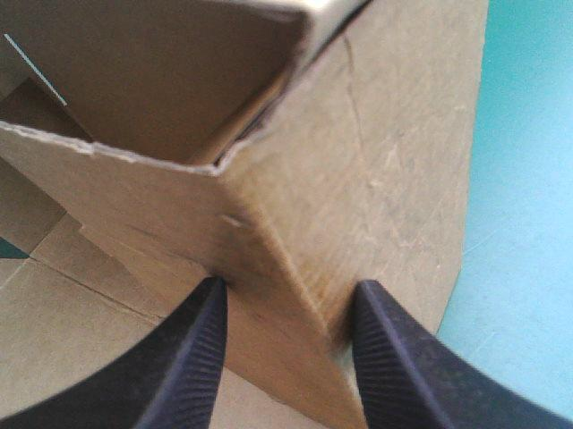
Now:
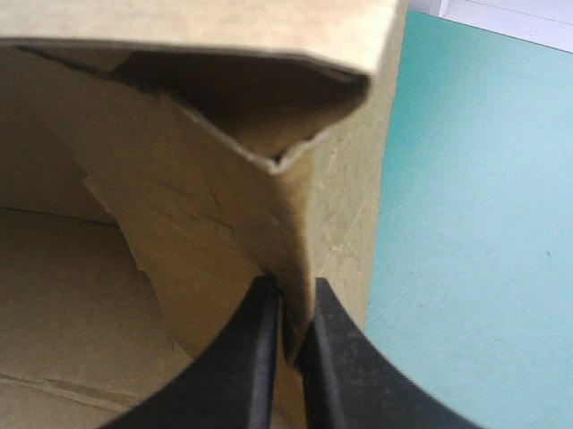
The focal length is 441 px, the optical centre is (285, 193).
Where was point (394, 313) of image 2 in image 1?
[475, 257]
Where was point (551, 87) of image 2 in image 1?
out of view
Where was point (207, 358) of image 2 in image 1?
on the gripper
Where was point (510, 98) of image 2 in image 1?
out of view
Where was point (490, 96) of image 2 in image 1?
out of view
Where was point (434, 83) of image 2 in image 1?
[526, 35]
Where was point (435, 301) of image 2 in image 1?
[519, 246]
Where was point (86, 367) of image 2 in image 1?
hidden
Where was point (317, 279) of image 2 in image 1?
moved
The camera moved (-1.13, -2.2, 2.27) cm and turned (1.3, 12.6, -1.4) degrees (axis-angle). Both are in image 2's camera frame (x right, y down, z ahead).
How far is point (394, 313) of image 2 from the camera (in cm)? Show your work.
Match in image 1: (475, 257)
Lens distortion: small
Without the rotation = (475, 257) rotated by (-1.3, -12.6, 1.4) degrees = (367, 266)
Disparity in y = 266 - 313 = -47 px
Pixels from centre = 266 - 193 = 73 px
Depth = (focal length * move down - pixels from centre * move ahead) / disparity = (441 * (-2.2) - 73 * 2.27) / (-47) = (-970.2 - 165.71) / (-47) = -1135.91 / (-47) = 24.2 cm
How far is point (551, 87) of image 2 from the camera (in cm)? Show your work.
Match in image 1: out of view, so can't triangulate
Depth ~ 35.3 cm
